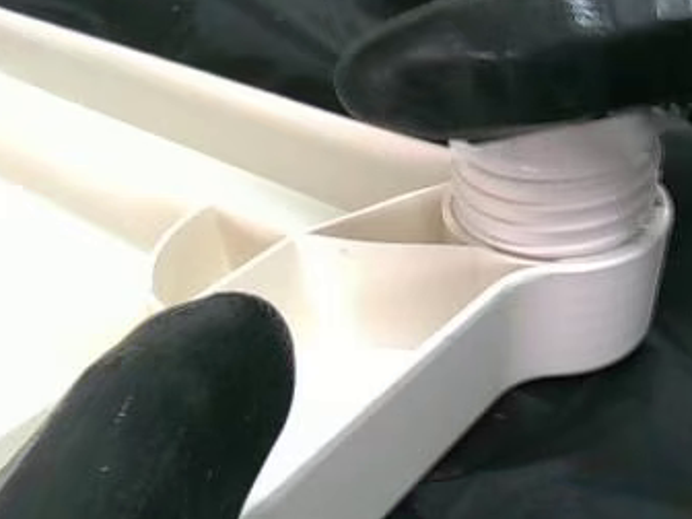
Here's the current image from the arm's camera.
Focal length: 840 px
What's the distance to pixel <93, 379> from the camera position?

7.6 cm, roughly.

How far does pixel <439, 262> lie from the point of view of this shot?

That's 20.1 cm.

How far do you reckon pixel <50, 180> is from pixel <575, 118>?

It's about 19.4 cm.

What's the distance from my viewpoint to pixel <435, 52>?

It's about 15.7 cm away.

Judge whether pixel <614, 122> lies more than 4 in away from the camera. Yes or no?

yes

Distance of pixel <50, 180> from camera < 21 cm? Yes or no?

no

